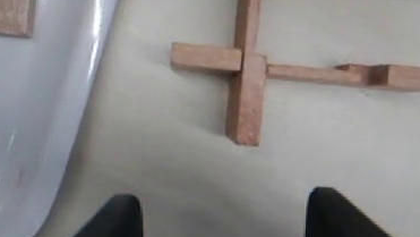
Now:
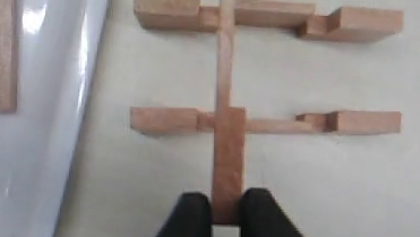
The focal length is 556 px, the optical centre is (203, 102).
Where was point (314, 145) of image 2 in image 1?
[345, 98]
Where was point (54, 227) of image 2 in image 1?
[66, 161]
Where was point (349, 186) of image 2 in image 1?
[379, 144]
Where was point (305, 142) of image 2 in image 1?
[336, 94]
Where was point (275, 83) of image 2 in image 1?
[310, 29]
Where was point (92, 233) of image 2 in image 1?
[104, 172]
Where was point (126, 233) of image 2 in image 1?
[140, 174]
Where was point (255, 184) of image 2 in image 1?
[280, 134]
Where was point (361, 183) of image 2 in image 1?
[392, 142]
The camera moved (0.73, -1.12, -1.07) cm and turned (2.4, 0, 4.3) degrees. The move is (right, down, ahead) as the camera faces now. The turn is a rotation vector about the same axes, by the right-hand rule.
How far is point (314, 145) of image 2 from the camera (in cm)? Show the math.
Same point in image 1: (345, 98)
Lens distortion: small
Without the rotation = (345, 98) rotated by (-2.4, 0, -4.3) degrees = (345, 111)
Shift in y = 111 - 145 = -34 px
Pixels from centre = 111 - 102 = 9 px
Depth = (focal length × move down - pixels from centre × move ahead) / shift = (556 × (-1.12) - 9 × (-1.07)) / (-34) = (-622.72 - (-9.63)) / (-34) = -613.09 / (-34) = 18.0 cm
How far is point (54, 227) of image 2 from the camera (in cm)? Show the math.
Same point in image 1: (66, 161)
Lens distortion: small
Without the rotation = (66, 161) rotated by (-2.4, 0, -4.3) degrees = (71, 195)
Shift in y = 195 - 227 = -32 px
Pixels from centre = 195 - 102 = 93 px
Depth = (focal length × move down - pixels from centre × move ahead) / shift = (556 × (-1.12) - 93 × (-1.07)) / (-32) = (-622.72 - (-99.51)) / (-32) = -523.21 / (-32) = 16.4 cm
